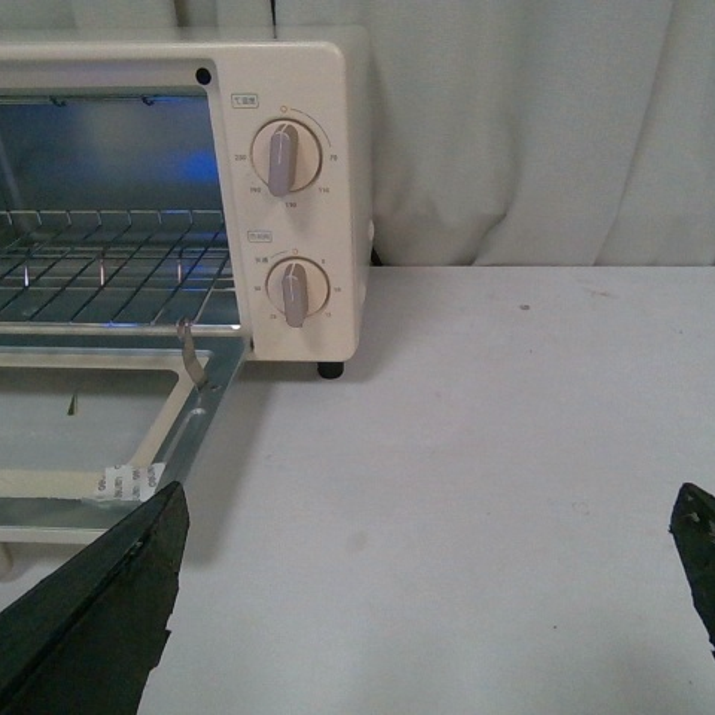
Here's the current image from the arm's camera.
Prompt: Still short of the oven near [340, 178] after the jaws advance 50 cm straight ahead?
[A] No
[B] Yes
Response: [A]

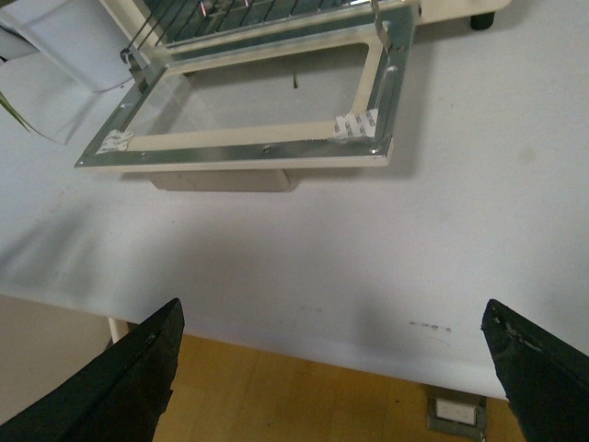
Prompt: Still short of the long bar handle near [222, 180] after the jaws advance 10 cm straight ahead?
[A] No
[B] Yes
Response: [B]

